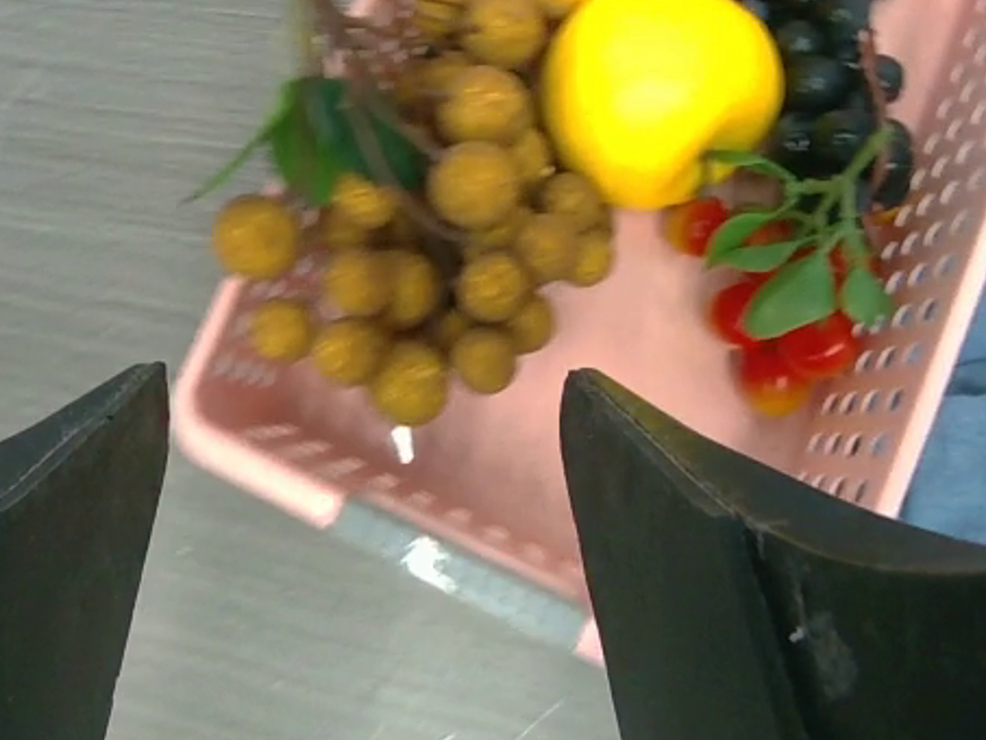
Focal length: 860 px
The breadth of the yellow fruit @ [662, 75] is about 3 inches.
